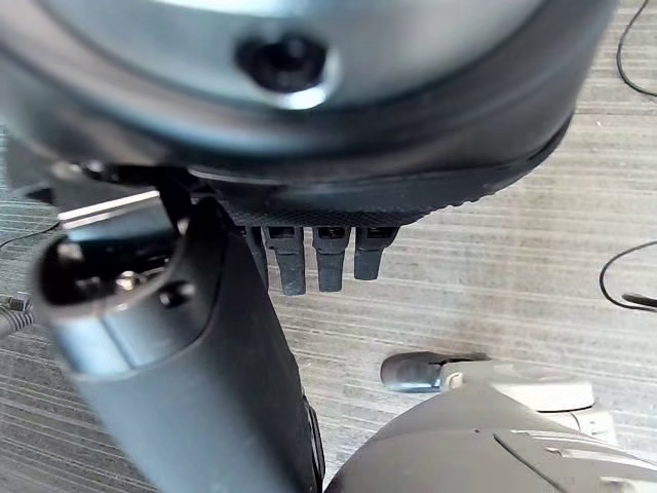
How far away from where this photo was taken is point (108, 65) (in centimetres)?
4.1

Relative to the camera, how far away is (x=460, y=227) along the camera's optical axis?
24.55 inches

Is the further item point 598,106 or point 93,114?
point 598,106

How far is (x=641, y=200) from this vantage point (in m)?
0.547

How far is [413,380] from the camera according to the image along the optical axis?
1.956 feet

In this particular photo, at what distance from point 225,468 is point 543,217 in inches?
27.29

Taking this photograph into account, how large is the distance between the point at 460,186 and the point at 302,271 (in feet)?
0.338

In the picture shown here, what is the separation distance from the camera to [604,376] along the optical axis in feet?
1.791

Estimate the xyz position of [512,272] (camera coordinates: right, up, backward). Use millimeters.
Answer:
(358, -27, -593)

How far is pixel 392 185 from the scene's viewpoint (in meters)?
0.065

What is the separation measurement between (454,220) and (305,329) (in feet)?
1.305

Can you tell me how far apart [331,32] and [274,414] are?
6.8 centimetres

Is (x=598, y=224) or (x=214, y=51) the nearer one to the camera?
(x=214, y=51)

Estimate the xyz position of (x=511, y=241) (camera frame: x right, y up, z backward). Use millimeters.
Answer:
(359, 32, -597)

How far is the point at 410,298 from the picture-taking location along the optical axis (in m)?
0.641

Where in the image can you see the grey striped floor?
(492, 278)

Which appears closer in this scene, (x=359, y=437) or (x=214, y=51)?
(x=214, y=51)

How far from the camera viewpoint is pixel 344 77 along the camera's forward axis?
4.6 cm
